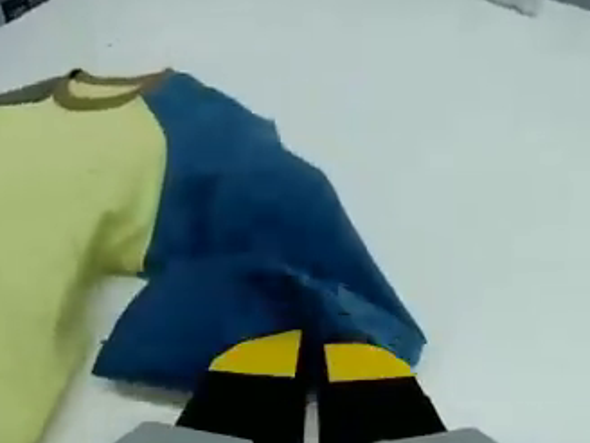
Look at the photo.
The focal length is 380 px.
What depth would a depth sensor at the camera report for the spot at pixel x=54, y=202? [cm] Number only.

21.5

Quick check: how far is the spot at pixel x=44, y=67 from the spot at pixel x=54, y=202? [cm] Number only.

29.1

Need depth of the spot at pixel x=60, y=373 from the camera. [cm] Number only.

13.9

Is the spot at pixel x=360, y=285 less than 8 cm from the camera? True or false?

false

